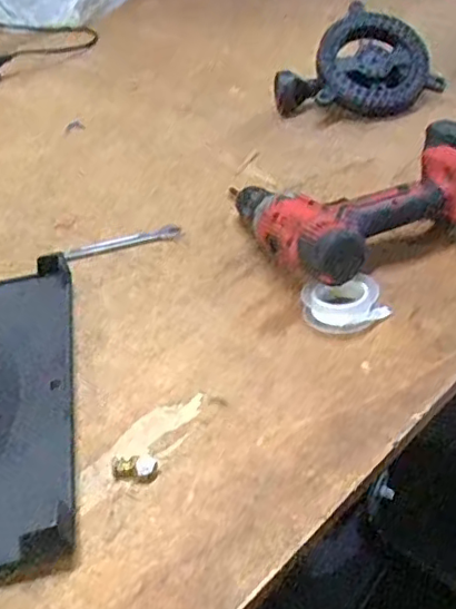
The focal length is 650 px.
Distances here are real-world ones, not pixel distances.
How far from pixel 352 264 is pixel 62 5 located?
0.978 meters

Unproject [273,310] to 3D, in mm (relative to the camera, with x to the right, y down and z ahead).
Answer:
(38, 5, 547)

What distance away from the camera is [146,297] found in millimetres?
579

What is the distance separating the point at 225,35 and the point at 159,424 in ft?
2.560

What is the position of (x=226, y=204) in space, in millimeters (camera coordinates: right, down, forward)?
(-1, -100, 672)

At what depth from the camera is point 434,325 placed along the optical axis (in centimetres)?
49.9

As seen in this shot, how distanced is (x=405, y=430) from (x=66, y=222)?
44.2 cm

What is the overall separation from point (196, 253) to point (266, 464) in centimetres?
25.6

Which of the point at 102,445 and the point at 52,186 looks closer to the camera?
the point at 102,445

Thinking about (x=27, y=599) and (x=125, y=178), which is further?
(x=125, y=178)

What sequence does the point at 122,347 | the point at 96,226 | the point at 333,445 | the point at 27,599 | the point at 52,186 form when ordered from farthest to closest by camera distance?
the point at 52,186, the point at 96,226, the point at 122,347, the point at 333,445, the point at 27,599

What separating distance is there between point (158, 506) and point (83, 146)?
0.553 meters

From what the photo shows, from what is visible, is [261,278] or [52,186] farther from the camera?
[52,186]

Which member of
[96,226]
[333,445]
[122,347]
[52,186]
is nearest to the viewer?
[333,445]

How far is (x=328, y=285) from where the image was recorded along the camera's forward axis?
524 millimetres

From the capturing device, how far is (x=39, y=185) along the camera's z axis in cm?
77.3

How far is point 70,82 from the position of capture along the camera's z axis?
99.2 cm

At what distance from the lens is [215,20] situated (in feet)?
3.678

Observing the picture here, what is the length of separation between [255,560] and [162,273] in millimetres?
304

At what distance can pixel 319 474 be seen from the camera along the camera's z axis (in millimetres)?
415

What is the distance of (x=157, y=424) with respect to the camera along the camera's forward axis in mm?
465

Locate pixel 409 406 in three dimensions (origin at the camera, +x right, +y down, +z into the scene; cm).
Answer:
(12.6, 7.1, 44.3)

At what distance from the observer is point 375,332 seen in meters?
0.502
